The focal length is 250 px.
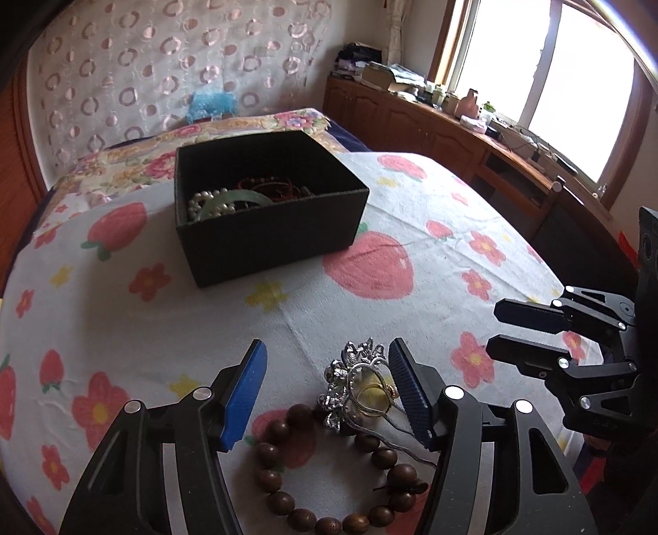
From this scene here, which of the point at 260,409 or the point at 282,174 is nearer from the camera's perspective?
the point at 260,409

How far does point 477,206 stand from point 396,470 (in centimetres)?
35.8

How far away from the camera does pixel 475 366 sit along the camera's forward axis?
15.7 cm

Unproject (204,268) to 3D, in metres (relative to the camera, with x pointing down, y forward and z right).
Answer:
(-0.008, 0.148, -0.080)

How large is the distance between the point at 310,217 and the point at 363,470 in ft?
0.509

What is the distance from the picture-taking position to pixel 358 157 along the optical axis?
338mm

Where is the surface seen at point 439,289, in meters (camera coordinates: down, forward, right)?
(0.008, 0.199, 0.093)

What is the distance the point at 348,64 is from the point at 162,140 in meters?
1.581

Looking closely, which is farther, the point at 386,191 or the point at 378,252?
the point at 386,191

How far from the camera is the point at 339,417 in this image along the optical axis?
0.109 m

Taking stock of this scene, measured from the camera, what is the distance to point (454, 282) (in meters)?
0.207

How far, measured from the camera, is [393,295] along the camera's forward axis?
0.187 meters

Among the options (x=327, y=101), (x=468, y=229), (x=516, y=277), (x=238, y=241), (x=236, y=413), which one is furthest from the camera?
(x=327, y=101)

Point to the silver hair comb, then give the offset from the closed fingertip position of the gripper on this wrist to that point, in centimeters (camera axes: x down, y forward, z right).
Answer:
(358, 385), offset (2.7, 0.8, 1.8)

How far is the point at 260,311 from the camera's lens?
16.0cm

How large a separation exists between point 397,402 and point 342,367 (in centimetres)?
4.6

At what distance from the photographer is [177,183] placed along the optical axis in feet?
0.486

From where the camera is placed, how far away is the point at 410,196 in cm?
28.8
